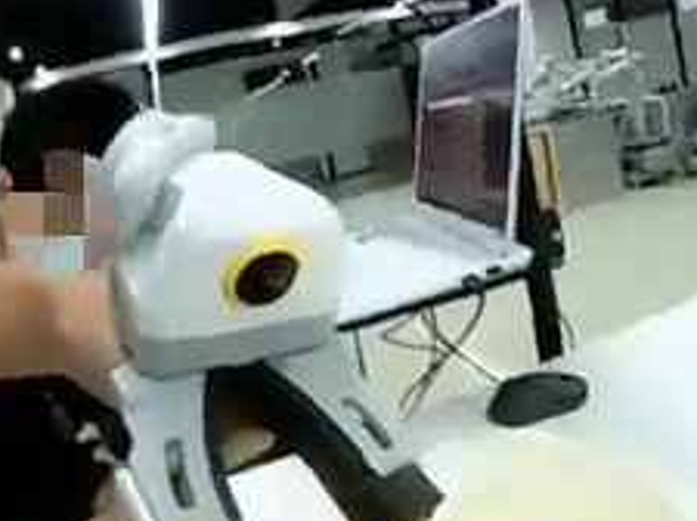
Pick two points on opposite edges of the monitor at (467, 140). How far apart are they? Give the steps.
Real size: about 21.8 cm
Edge pixels: (463, 215), (475, 20)
Size in the image = sqrt((475 - 463)^2 + (215 - 20)^2) = 195 px
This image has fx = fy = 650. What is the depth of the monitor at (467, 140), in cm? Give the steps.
Depth = focal length * real size / size in the image = 650 * 21.8 / 195 = 72.7 cm
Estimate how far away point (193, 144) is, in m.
0.216
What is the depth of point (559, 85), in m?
5.256
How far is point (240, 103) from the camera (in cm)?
499.3
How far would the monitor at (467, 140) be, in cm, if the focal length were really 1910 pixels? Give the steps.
Depth = focal length * real size / size in the image = 1910 * 21.8 / 195 = 213.5 cm
